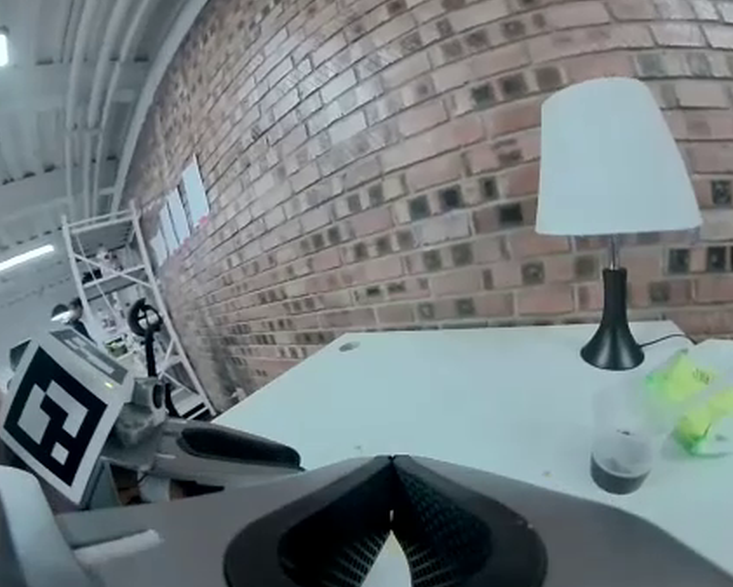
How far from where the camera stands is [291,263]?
2.812 ft

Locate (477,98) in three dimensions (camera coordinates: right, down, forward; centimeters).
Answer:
(20.3, -38.3, 42.8)

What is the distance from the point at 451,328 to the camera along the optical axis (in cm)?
59.3

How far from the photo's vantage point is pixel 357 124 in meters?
0.59

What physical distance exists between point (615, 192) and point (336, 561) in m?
0.34

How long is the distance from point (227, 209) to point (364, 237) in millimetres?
681

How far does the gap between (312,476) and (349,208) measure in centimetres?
65.6

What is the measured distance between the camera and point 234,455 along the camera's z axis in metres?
0.17

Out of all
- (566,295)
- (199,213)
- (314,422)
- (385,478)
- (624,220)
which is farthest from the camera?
(199,213)

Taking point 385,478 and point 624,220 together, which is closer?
point 385,478

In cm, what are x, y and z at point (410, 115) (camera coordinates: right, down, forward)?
(8.5, -38.3, 51.3)

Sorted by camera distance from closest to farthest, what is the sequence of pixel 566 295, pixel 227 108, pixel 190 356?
pixel 566 295 < pixel 227 108 < pixel 190 356

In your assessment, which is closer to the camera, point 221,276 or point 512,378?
point 512,378

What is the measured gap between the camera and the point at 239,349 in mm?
1302

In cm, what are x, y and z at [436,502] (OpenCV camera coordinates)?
(2.0, 6.3, 6.3)

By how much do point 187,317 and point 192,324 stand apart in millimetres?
85

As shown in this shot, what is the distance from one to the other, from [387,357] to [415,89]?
57.3 cm

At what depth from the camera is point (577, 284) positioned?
41.1cm

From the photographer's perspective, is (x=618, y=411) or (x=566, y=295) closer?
(x=618, y=411)

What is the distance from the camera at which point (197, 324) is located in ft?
5.25

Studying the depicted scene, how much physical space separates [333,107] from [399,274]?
1.514 ft

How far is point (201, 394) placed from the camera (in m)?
2.04

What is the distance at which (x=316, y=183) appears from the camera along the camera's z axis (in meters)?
0.71
